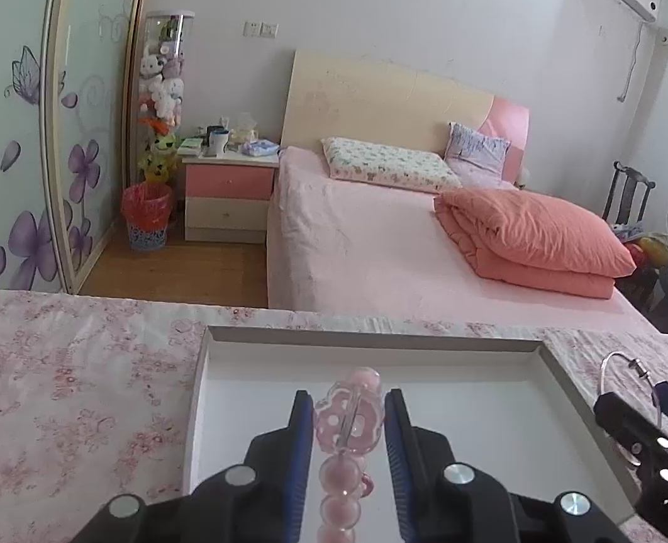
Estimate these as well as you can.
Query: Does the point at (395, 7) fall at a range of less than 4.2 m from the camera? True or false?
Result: true
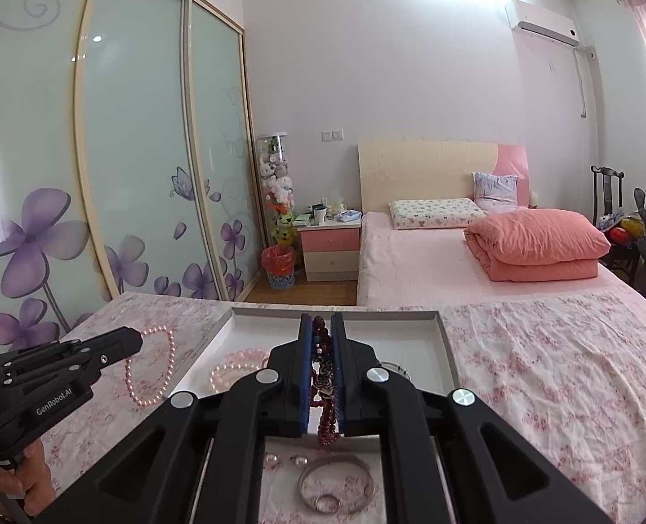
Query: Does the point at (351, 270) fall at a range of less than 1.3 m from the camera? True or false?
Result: false
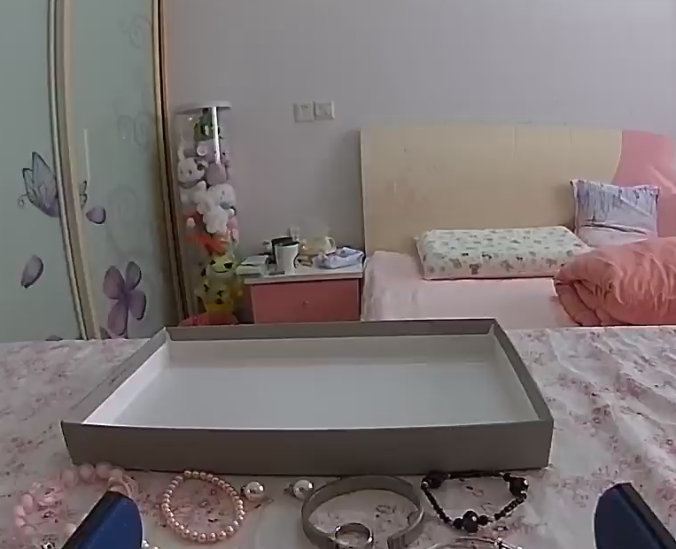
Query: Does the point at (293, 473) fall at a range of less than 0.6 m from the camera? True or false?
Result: true
